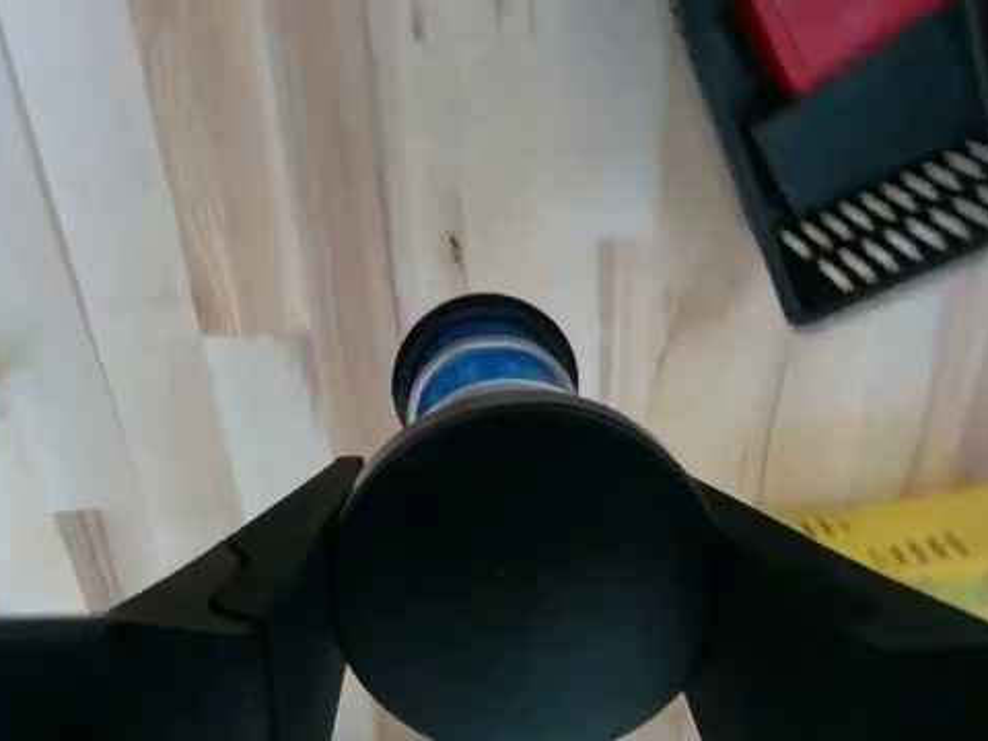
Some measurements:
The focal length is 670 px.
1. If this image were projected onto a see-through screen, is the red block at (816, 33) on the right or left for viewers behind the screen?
Left
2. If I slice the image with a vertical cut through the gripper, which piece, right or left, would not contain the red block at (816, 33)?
Left
